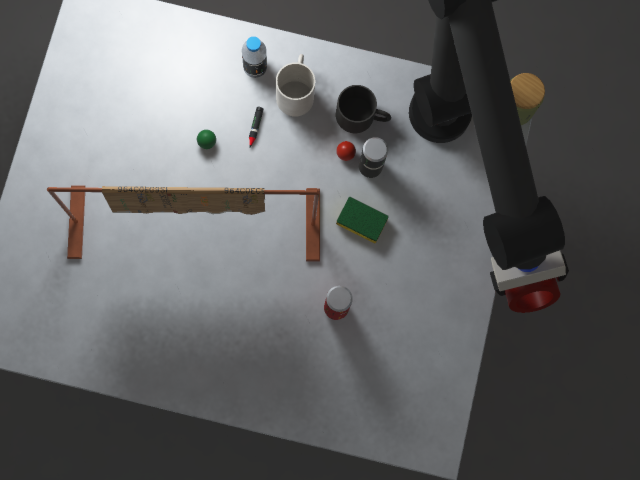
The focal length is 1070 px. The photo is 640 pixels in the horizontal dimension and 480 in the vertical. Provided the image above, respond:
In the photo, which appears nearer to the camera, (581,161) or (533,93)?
(533,93)

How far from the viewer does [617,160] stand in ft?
10.067

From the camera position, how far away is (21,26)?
309.0cm

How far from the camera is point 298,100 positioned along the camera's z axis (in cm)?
226.5

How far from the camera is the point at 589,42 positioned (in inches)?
123.64

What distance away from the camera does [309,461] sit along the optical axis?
2865 mm

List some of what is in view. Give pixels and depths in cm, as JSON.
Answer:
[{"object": "sponge", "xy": [362, 220], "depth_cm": 229.2}, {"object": "can", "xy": [338, 302], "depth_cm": 214.9}]

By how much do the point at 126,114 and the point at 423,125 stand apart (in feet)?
2.138

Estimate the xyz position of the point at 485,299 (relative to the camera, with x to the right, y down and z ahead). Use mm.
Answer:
(355, 128, 2297)

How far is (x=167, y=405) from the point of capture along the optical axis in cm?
222.8

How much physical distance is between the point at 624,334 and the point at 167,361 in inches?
53.80

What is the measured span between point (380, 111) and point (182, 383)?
0.714 m

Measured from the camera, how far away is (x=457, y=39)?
1899 millimetres

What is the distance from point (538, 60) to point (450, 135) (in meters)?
0.914

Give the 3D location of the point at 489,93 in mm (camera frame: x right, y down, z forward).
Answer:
(299, -258, 1888)

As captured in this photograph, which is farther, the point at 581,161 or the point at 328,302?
the point at 581,161

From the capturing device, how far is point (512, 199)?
191.2 cm

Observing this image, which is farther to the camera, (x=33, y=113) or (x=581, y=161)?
(x=581, y=161)
